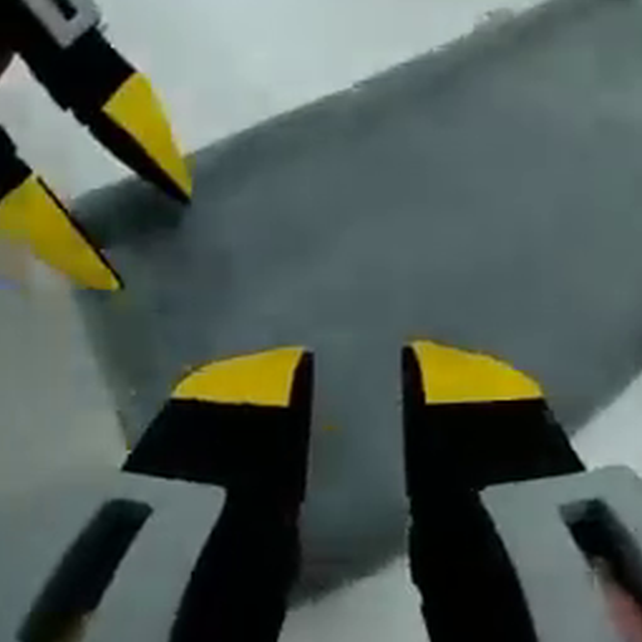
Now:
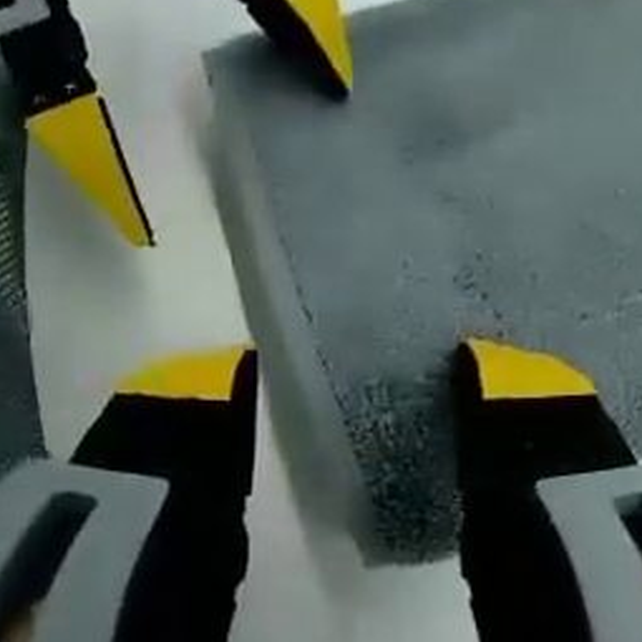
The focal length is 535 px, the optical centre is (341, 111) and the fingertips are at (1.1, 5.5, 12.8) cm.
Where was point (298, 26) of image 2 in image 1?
[134, 146]
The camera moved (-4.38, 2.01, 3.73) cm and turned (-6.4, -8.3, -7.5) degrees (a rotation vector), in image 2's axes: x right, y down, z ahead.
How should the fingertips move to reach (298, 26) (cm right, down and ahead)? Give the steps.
Match in image 1: (134, 146)
Lens distortion: too large to triangulate
Depth by eye ≈ 17.0 cm
Right of the camera = (x - centre x) · depth / focal length = (298 - 341) · 17.0 / 535 = -1.4 cm
Down from the camera = (y - centre y) · depth / focal length = (26 - 111) · 17.0 / 535 = -2.7 cm
Offset = (right, down, depth) - fingertips = (-1.4, -2.7, 17.0) - (1.1, 5.5, 12.8) = (-2.5, -8.2, 4.2) cm
Between the fingers? no
